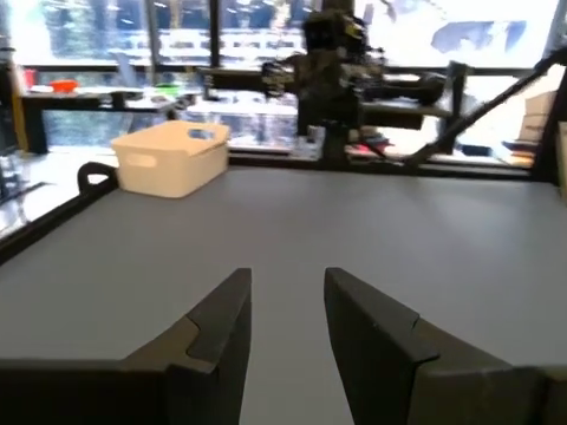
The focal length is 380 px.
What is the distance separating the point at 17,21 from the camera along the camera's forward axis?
298.5 cm

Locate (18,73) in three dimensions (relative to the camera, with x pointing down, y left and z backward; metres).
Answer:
(-0.772, 1.472, -1.996)

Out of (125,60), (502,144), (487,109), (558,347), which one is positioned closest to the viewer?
(558,347)

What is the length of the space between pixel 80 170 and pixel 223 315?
2.120 feet

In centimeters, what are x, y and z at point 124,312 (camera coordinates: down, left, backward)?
(9.1, 14.4, -33.4)

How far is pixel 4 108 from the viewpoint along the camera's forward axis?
1.988m

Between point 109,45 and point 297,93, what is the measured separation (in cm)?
320.4

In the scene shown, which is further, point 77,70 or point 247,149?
point 77,70

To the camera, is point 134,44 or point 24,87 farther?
point 134,44

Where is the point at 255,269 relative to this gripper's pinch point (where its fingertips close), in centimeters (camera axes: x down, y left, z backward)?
(4.2, 3.2, -30.3)

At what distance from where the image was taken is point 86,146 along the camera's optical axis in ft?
10.917

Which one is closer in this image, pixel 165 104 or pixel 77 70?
pixel 165 104

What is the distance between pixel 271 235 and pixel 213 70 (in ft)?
3.036

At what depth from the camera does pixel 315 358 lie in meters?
0.297

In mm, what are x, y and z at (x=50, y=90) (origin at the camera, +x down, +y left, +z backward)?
(-739, 1409, -2191)

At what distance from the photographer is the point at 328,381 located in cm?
27.6

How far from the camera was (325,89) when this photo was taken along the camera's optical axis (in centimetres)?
52.7

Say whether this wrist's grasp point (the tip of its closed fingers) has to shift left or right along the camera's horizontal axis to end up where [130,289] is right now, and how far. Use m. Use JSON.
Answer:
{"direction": "left", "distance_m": 0.153}

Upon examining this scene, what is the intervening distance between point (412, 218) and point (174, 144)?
43.9 cm

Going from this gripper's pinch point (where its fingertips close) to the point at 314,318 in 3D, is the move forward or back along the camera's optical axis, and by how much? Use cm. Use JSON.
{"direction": "forward", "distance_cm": 23.2}

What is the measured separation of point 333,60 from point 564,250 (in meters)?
0.368

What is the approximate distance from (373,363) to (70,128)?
380.7cm

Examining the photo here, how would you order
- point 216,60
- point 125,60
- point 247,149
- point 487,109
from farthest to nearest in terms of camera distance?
point 125,60
point 216,60
point 247,149
point 487,109

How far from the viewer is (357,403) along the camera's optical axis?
8.3cm

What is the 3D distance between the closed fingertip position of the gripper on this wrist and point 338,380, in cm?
20.0

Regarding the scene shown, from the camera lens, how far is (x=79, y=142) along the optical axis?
3.308 m

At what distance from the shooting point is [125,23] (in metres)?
3.060
